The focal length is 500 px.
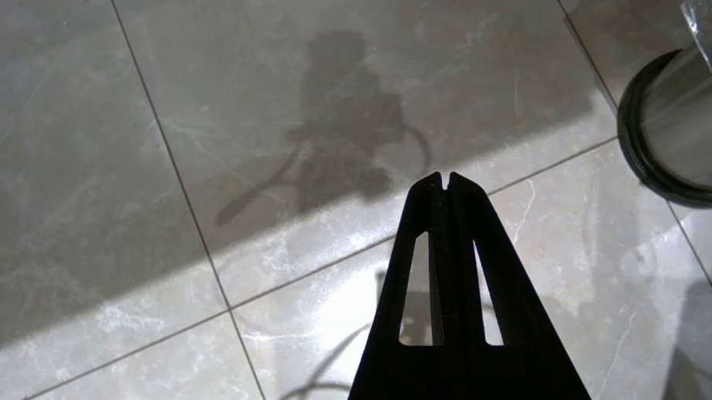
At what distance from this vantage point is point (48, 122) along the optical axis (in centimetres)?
78.1

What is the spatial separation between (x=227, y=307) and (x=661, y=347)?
0.584m

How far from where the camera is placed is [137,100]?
775 millimetres

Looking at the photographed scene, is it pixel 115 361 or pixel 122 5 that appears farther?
pixel 122 5

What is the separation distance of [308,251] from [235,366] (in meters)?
0.178

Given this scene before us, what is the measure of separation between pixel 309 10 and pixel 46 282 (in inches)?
21.27

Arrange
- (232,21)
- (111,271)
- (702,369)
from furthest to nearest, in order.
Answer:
(232,21) > (111,271) > (702,369)

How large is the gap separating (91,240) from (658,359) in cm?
79.2

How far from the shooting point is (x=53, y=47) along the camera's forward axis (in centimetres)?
80.7

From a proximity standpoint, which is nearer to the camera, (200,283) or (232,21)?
(200,283)

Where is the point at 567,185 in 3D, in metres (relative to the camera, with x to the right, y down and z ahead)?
(0.298, -0.021, 0.691)

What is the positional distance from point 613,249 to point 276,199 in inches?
18.62

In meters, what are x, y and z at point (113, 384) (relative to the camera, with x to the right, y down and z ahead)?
(-0.322, 0.248, 0.695)

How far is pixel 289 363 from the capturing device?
674 millimetres

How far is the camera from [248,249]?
28.03 inches

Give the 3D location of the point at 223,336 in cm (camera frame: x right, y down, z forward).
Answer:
(-17.7, 18.4, 69.0)

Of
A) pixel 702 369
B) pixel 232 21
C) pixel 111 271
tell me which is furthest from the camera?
pixel 232 21

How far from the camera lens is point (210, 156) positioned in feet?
2.448

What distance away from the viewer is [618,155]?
2.274 feet

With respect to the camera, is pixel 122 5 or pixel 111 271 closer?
pixel 111 271

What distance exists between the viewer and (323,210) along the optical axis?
2.347ft

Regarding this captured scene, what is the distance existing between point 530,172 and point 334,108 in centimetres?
29.6

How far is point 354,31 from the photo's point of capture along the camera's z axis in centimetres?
77.3
